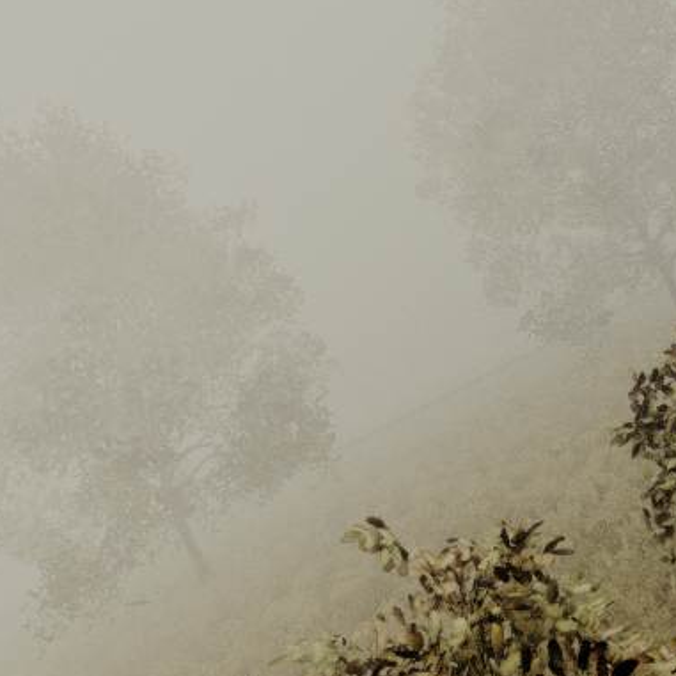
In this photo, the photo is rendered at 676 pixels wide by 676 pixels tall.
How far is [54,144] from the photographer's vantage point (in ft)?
61.9

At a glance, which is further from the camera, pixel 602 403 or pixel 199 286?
pixel 199 286

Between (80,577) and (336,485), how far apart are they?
41.3ft

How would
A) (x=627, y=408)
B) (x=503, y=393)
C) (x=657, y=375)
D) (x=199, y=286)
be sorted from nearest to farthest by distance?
(x=657, y=375), (x=627, y=408), (x=199, y=286), (x=503, y=393)

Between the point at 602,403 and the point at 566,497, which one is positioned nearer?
the point at 566,497

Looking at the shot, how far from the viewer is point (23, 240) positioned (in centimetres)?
1684

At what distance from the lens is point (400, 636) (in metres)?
3.80

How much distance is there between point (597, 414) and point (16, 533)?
63.7ft

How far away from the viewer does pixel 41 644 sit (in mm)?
22589

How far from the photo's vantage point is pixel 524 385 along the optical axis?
2814 cm

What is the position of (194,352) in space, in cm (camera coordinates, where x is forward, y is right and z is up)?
(2512, -619, -45)

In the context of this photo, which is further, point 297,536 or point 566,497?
point 297,536

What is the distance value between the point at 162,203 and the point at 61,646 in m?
16.0

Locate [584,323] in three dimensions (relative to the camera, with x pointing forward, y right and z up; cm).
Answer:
(2517, 1106, 75)

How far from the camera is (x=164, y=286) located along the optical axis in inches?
865

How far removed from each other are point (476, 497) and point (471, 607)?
11.4m

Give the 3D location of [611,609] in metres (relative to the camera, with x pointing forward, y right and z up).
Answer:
(6.94, 3.17, -3.08)

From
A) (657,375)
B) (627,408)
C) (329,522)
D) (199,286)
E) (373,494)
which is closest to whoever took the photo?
(657,375)

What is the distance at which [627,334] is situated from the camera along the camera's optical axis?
27.9 metres

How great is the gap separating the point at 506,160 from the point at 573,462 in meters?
14.2

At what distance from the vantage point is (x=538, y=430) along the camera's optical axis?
17.1m

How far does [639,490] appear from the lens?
10.0m

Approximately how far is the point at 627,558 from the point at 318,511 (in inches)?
634
